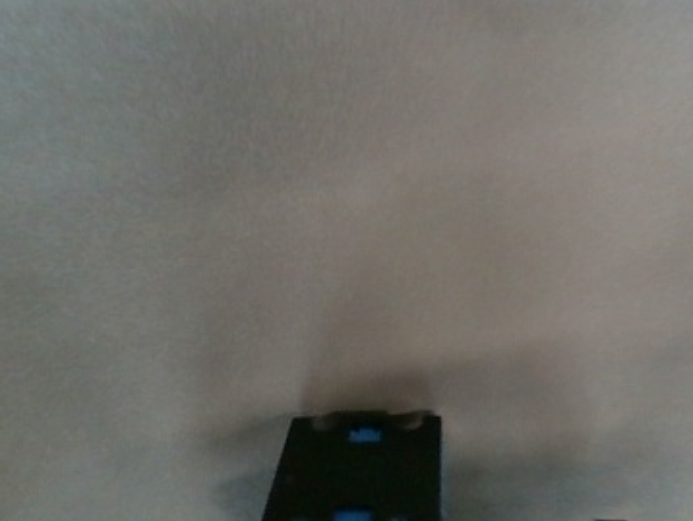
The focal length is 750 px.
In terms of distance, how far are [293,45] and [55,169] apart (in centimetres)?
4.6

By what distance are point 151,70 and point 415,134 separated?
4.3 centimetres

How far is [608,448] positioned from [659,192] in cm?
5.5

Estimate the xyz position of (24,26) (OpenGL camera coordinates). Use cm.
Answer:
(-4.9, 3.6, -12.2)

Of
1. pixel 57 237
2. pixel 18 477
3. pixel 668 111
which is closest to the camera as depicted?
pixel 668 111

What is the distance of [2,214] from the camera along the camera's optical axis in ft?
0.447

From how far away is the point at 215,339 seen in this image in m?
0.143

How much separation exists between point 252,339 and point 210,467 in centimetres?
3.3

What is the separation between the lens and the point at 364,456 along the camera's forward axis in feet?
0.447

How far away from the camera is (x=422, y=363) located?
14.1 cm

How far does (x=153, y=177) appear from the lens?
0.130 m

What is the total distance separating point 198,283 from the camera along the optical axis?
13.8 cm

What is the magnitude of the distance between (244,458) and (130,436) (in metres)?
0.023

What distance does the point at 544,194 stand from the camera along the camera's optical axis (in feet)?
0.406

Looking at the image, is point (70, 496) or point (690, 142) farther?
point (70, 496)

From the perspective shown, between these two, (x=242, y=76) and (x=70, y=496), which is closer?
(x=242, y=76)

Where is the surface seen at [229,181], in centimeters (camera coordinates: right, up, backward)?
(-1.9, 1.3, -12.9)

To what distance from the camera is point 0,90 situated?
0.126 metres

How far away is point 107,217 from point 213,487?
0.200 feet

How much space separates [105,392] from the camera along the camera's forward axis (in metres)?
0.151

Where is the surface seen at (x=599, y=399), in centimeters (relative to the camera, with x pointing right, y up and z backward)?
(4.9, -2.7, -14.1)

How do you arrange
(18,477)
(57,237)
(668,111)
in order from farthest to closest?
1. (18,477)
2. (57,237)
3. (668,111)
